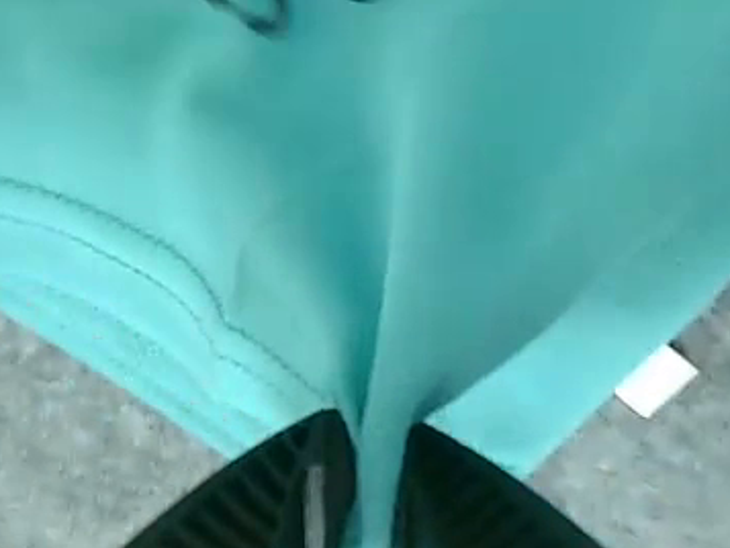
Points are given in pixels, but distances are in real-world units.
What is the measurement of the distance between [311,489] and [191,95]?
0.068 metres

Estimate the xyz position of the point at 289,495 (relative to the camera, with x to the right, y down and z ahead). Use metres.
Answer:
(-0.009, 0.026, 0.110)

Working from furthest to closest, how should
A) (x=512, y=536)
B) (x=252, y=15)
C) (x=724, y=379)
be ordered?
1. (x=724, y=379)
2. (x=252, y=15)
3. (x=512, y=536)

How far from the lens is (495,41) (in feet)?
0.468

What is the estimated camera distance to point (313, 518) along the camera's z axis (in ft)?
0.383

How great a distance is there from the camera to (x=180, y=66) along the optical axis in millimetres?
149

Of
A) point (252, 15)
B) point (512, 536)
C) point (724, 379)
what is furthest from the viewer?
point (724, 379)

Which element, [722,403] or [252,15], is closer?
[252,15]

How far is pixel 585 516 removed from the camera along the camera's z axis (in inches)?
7.29

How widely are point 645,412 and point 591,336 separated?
2.8cm

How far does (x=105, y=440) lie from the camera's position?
0.188m

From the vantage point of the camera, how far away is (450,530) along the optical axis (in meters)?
0.106

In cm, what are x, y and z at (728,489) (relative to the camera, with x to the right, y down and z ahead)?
(7.2, 4.3, 18.0)

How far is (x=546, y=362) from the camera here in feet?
0.526

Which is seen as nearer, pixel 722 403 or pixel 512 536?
pixel 512 536

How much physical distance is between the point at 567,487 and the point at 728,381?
38mm

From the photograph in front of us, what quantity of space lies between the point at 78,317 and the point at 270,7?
64 mm

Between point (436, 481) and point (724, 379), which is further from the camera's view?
point (724, 379)

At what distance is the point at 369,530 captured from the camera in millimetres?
128

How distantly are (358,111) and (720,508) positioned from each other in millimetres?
108

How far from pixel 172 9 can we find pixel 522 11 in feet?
0.180

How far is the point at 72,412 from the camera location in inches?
7.32

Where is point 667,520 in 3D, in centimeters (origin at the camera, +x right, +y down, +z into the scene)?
(6.1, 5.0, 18.4)
